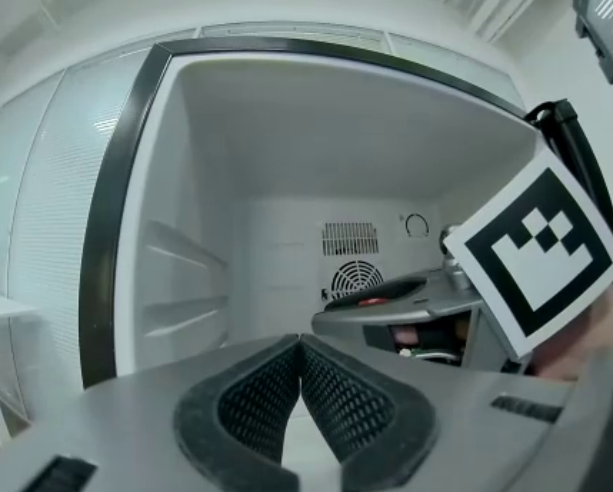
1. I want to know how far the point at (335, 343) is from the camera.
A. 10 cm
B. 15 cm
A.
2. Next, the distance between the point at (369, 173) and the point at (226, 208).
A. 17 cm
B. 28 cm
A.
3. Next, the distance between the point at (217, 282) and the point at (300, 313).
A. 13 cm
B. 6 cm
A.
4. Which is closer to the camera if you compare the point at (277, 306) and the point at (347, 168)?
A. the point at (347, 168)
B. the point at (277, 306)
A.
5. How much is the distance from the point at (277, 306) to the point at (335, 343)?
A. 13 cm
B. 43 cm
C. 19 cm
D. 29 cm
C.
